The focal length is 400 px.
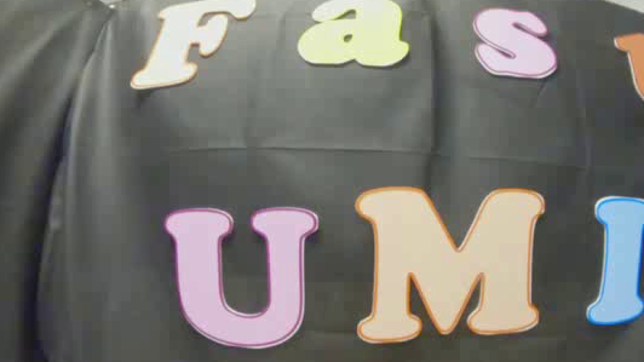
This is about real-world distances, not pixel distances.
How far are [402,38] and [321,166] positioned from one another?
0.35 m

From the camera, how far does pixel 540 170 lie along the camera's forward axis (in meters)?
0.66

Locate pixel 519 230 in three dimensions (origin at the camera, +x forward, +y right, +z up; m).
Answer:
(0.639, 0.351, -0.089)

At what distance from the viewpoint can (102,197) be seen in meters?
0.75

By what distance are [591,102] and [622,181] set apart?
0.20 m

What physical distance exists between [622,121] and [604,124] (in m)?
0.06

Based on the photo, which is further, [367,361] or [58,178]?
[58,178]

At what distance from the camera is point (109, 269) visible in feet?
2.34

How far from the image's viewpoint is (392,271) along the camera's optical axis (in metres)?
0.65

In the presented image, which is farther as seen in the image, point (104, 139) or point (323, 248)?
point (104, 139)

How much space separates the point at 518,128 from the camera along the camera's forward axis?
683 mm

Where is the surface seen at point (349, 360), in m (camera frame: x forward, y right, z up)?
(0.625, 0.043, -0.356)

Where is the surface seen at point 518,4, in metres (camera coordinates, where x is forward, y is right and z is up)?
(0.747, 0.415, 0.498)

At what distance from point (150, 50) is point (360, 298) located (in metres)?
0.77

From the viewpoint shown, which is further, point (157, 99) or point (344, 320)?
point (157, 99)

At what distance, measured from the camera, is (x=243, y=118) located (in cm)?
74.5

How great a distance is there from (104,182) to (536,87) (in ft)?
2.95

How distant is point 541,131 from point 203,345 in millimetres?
794

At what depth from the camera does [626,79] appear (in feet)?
2.25

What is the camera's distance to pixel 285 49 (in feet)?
2.53

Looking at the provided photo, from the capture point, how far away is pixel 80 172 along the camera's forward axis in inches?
30.05
